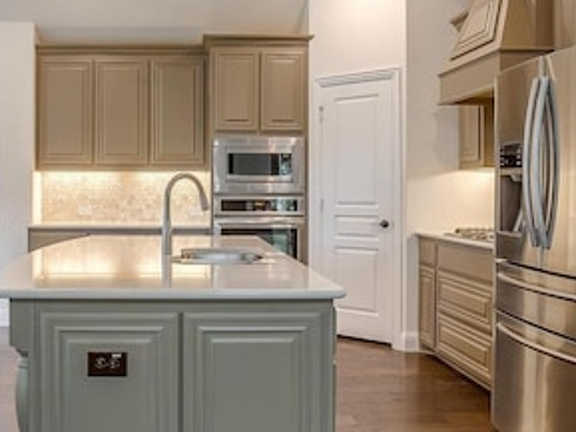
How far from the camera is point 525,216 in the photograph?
117 inches

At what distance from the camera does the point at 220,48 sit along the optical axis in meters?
5.63

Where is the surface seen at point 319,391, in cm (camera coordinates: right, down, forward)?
(9, 54, 205)

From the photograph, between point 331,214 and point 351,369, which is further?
point 331,214

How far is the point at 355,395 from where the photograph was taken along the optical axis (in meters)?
3.98

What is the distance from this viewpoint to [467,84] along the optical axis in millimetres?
4216

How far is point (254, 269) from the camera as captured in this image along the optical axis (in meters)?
2.43

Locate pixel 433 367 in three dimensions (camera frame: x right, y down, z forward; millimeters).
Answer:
(966, 1035, 4681)

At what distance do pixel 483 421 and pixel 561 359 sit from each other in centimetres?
101

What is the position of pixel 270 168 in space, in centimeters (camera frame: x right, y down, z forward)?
(-18, -42, 564)

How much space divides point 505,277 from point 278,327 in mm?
1590

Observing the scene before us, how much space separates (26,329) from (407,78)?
3.79 m

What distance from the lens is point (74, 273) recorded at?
215cm

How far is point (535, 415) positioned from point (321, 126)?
3055mm

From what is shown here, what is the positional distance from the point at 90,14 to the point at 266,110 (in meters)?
1.78

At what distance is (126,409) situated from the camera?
1.97 metres

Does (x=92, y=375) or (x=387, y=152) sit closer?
(x=92, y=375)

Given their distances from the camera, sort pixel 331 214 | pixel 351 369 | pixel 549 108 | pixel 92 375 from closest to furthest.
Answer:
pixel 92 375, pixel 549 108, pixel 351 369, pixel 331 214

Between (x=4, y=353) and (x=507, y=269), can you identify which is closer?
(x=507, y=269)

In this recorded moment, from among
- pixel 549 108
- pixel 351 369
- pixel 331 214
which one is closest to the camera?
pixel 549 108

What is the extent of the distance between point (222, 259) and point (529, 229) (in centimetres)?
132

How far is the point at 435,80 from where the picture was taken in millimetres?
5034

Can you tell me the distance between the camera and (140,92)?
5.80m
